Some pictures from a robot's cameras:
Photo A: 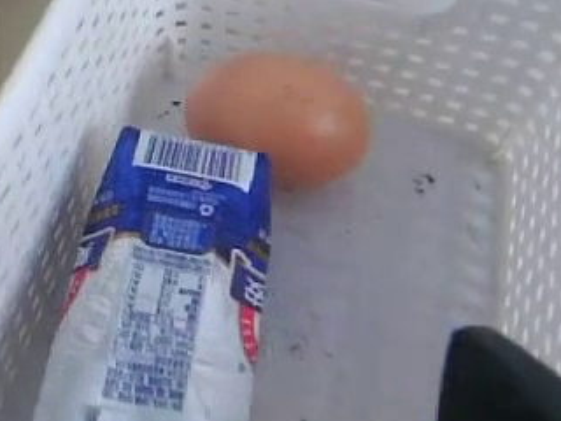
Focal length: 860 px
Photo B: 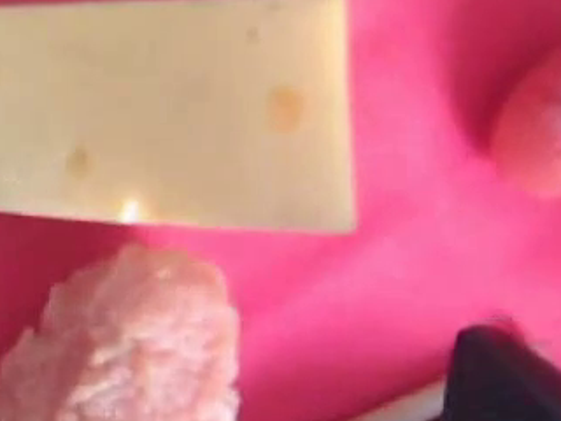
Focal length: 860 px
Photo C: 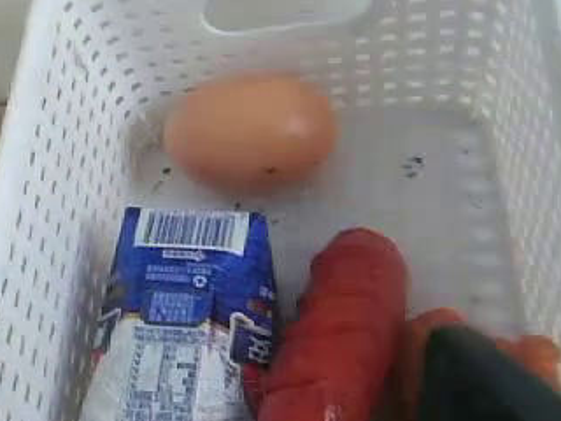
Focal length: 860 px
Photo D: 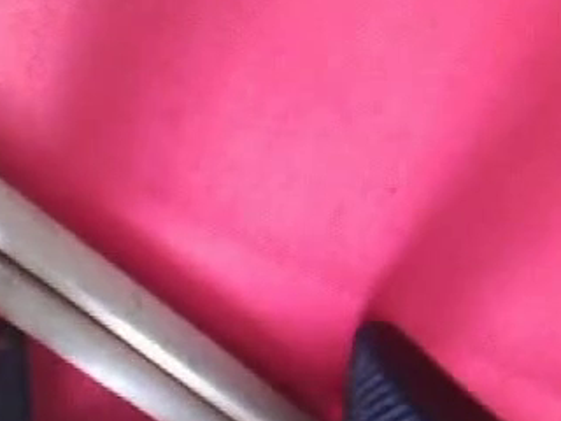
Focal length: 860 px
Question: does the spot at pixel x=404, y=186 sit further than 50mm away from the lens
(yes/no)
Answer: Yes.

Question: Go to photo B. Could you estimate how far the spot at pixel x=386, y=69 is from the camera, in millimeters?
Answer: The depth of the spot at pixel x=386, y=69 is 159mm.

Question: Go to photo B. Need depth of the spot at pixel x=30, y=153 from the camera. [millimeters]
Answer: The depth at the spot at pixel x=30, y=153 is 128mm.

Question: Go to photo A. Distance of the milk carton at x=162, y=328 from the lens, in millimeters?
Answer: The milk carton at x=162, y=328 sits 203mm from the camera.

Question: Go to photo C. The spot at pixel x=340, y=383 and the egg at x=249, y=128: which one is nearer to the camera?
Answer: In the depth comparison of the spot at pixel x=340, y=383 and the egg at x=249, y=128, the closer one is the spot at pixel x=340, y=383.

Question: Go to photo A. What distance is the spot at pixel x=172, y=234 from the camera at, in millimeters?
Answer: The estimated depth of the spot at pixel x=172, y=234 from the camera is 215mm.

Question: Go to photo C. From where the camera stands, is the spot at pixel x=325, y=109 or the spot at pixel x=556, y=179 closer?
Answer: Between the spot at pixel x=325, y=109 and the spot at pixel x=556, y=179, the one that comes first in depth is the spot at pixel x=556, y=179.

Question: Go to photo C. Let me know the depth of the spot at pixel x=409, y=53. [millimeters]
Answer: Looking through the camera, the spot at pixel x=409, y=53 is about 291mm away.

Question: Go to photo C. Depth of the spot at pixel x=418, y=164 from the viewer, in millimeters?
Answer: The spot at pixel x=418, y=164 is at a depth of 303mm.

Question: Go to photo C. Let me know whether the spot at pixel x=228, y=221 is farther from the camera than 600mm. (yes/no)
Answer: No.

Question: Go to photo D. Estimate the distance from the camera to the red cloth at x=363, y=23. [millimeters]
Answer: The camera sees the red cloth at x=363, y=23 at a depth of 99mm.

